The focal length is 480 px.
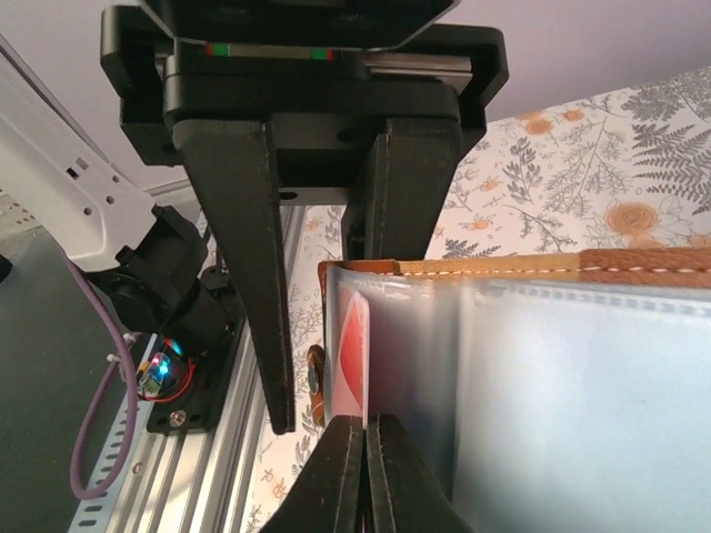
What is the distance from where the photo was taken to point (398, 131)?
0.113m

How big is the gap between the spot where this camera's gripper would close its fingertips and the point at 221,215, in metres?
0.059

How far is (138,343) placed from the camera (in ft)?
1.695

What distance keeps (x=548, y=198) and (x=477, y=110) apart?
35.5 centimetres

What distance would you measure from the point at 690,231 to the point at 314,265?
343mm

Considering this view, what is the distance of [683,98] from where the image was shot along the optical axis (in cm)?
49.0

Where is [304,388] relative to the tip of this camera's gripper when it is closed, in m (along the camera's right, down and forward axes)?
(-0.047, 0.070, 0.317)

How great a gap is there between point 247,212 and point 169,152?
56 millimetres

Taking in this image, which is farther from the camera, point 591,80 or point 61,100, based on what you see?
point 61,100

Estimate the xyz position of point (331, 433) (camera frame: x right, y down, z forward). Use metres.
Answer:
(-0.004, 0.029, 0.082)

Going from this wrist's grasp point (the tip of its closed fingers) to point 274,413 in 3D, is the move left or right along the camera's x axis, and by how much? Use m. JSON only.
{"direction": "left", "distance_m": 0.023}

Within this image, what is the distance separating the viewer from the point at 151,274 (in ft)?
1.212

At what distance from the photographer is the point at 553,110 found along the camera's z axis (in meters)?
0.550

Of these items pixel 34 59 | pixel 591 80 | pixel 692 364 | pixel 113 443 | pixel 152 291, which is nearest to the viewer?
pixel 692 364

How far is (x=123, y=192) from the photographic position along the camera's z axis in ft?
1.177

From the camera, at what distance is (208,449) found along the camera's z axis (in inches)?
15.87

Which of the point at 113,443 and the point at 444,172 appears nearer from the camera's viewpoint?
the point at 444,172

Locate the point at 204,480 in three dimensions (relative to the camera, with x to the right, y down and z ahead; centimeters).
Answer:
(-12.2, 17.4, 38.5)

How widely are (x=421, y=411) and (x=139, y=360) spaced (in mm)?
478

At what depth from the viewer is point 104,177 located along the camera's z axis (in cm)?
34.7

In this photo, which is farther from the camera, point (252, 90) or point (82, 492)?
point (82, 492)

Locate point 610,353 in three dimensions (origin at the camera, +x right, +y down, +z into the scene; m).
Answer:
(0.033, 0.011, 0.061)

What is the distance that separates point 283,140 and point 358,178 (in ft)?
0.115

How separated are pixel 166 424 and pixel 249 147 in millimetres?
386

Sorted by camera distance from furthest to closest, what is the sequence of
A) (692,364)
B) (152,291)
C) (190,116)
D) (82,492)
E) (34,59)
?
(34,59), (82,492), (152,291), (190,116), (692,364)

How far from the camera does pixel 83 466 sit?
17.02 inches

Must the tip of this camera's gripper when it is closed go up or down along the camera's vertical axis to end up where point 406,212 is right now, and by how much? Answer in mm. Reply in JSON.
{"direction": "up", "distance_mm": 48}
